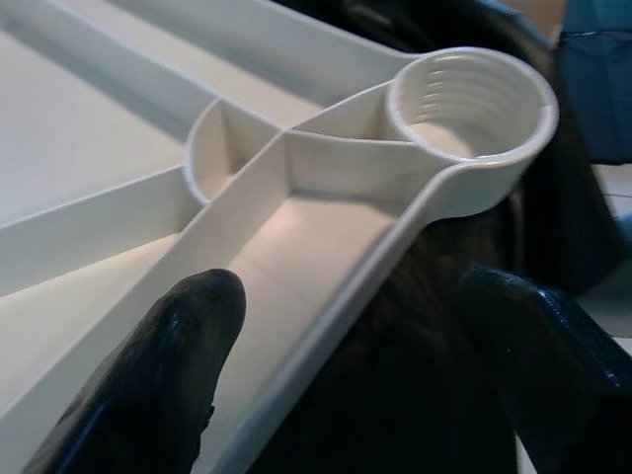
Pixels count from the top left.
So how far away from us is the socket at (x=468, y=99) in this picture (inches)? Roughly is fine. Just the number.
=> 6
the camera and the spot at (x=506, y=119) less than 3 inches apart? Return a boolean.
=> false
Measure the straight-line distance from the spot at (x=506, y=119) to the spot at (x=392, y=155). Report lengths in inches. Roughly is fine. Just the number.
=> 2
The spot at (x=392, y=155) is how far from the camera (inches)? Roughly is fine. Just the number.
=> 5
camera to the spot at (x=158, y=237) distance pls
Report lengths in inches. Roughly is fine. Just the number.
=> 6
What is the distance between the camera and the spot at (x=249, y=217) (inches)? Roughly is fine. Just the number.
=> 6
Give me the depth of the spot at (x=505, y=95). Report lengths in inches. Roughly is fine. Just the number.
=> 6
